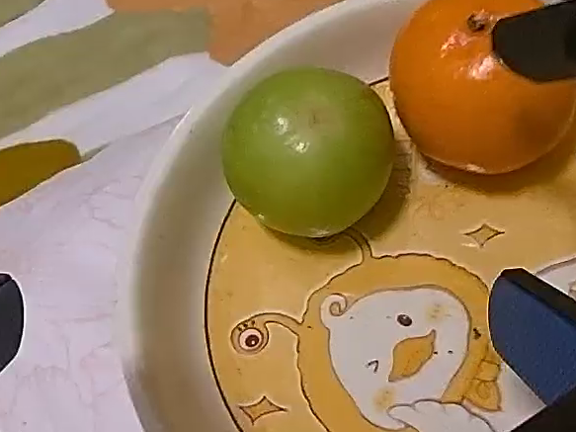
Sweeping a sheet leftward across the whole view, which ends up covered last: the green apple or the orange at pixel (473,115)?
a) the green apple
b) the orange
a)
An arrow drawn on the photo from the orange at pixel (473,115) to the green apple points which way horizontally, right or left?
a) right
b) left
b)
